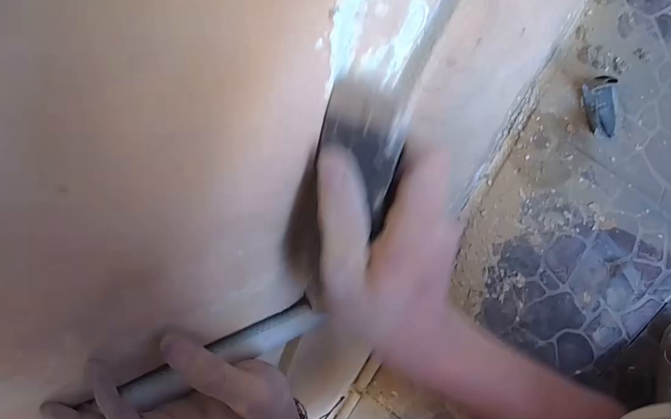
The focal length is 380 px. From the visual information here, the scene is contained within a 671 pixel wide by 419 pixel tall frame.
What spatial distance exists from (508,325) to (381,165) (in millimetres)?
434

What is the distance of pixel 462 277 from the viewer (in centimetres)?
52.4

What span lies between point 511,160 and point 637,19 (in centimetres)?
26.3

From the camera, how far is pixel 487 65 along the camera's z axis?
0.936ft

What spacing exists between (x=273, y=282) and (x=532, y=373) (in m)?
0.19

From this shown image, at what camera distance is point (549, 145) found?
415mm

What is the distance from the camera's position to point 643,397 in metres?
0.36

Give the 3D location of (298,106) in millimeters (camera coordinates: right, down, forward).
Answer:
(-18, -47, 170)

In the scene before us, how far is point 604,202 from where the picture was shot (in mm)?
378

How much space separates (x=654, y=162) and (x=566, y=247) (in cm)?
16.4

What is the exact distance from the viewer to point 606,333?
0.39 meters

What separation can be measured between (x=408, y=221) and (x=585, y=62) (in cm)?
38.0

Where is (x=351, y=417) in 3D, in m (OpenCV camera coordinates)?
(0.016, 0.440, 0.718)

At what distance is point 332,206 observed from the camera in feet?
0.60

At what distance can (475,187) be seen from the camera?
476 millimetres

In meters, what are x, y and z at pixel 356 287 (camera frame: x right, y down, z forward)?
(0.010, 0.037, 0.179)

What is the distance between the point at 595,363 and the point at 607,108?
1.160ft

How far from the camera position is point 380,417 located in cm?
68.4
